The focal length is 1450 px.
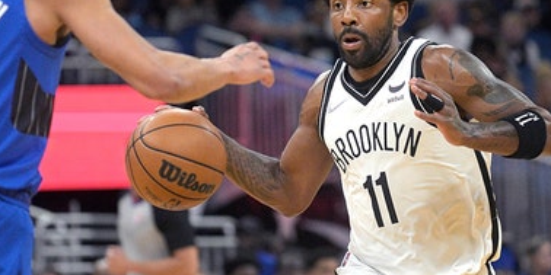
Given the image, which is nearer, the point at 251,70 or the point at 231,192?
the point at 251,70

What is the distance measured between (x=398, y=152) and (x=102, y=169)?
7699 millimetres

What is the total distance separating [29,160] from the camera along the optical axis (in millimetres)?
4531

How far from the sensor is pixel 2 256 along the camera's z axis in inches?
172

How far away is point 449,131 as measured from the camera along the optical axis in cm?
518

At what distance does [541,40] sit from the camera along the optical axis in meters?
18.0

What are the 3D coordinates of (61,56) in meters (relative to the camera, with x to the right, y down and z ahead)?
(-0.69, -0.26, 4.64)

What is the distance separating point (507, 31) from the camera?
16.8 meters

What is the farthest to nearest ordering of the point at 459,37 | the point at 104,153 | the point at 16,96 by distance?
the point at 459,37 > the point at 104,153 > the point at 16,96

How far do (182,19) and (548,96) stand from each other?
4.03 metres

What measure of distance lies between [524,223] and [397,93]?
8.81 metres

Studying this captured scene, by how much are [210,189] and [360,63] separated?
2.59 ft

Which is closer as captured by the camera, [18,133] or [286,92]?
[18,133]

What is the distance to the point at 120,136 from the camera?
12.9 metres

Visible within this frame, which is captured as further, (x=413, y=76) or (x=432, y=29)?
(x=432, y=29)

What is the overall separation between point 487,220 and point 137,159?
55.6 inches

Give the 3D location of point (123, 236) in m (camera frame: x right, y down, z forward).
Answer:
(-1.02, 0.67, 9.70)

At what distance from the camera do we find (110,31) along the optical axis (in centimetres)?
447

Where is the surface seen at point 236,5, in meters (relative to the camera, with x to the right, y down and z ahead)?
(-0.43, -1.49, 16.26)

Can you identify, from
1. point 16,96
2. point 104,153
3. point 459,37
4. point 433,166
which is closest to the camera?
point 16,96

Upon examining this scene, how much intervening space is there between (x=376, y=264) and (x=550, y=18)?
44.3 feet

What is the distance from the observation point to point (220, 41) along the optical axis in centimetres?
1389

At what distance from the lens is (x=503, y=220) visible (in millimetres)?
14050
